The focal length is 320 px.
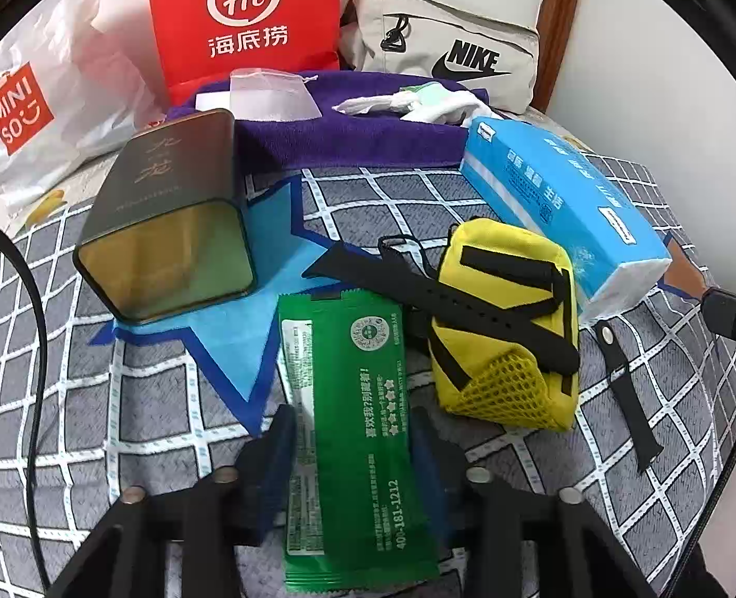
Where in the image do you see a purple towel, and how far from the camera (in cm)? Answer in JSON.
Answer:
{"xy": [357, 134], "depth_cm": 21.3}

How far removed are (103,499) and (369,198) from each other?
223 mm

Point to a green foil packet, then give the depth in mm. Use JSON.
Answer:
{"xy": [357, 347], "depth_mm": 130}

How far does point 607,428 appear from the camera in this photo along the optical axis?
0.406ft

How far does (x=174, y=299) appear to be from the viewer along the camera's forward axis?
137 mm

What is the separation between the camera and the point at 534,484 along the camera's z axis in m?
0.11

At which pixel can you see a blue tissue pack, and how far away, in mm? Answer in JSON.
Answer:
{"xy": [555, 201], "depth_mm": 155}

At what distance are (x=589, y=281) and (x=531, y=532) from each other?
13.2cm

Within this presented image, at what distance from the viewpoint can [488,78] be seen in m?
0.37

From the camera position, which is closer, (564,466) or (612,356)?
(564,466)

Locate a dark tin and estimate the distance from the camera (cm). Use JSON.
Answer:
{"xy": [169, 217], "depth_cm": 10.4}

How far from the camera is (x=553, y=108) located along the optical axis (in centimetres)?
56.9

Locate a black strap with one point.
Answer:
(627, 394)

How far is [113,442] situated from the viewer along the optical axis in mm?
92

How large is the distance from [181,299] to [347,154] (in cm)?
15.7

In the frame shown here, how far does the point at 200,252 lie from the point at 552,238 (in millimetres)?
185

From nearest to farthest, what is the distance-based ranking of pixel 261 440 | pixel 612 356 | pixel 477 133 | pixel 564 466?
pixel 261 440 → pixel 564 466 → pixel 612 356 → pixel 477 133

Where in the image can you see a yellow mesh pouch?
(502, 386)

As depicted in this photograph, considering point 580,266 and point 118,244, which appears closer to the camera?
point 118,244

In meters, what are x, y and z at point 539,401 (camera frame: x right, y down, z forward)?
(0.064, 0.036, 0.101)

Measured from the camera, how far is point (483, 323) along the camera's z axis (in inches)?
5.00

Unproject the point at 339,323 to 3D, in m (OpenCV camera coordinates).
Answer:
(-0.012, 0.011, 0.137)

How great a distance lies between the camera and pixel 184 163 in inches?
4.79
